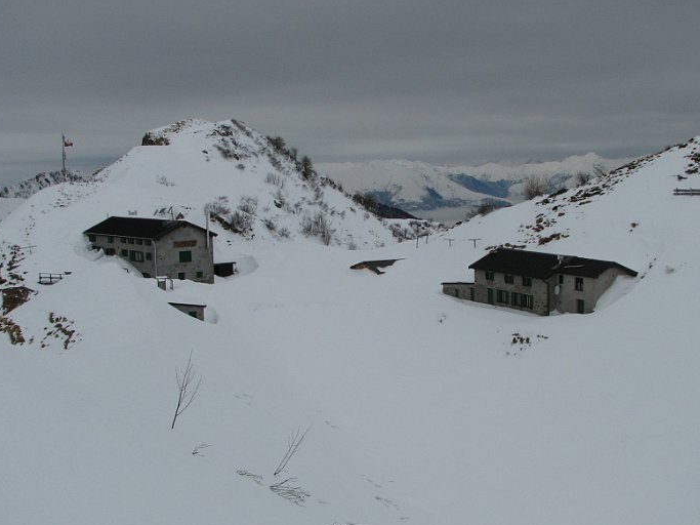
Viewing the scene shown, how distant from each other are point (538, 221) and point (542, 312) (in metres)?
20.6

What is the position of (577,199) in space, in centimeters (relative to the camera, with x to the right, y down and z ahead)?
(2564, -710, 6000)

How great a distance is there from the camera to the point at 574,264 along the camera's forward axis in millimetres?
40163

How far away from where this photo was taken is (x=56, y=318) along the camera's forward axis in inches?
963

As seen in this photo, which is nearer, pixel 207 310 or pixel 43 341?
pixel 43 341

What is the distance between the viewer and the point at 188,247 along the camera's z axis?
59.9 meters

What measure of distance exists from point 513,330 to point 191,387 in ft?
81.9

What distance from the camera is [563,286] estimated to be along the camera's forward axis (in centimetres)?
3982

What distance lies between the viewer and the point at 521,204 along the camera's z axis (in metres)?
70.2

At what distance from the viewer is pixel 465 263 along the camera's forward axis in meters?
54.9

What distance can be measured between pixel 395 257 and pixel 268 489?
52.6 metres

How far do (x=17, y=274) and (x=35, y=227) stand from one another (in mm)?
16047

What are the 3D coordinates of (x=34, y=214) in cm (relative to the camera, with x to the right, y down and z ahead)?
(-4547, -688, 7685)

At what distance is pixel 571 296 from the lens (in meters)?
39.3

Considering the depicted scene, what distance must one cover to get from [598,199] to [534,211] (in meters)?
8.42

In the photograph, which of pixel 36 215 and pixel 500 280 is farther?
pixel 36 215

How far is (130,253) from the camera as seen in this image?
2378 inches

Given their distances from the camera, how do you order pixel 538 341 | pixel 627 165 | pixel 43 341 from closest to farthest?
pixel 43 341
pixel 538 341
pixel 627 165

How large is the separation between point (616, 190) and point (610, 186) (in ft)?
10.1

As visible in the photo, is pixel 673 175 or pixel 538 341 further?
pixel 673 175

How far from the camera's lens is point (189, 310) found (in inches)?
1435

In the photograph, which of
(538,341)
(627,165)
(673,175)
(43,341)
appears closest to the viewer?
(43,341)

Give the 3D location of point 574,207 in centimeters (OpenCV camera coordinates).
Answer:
(2414, -589, 5725)
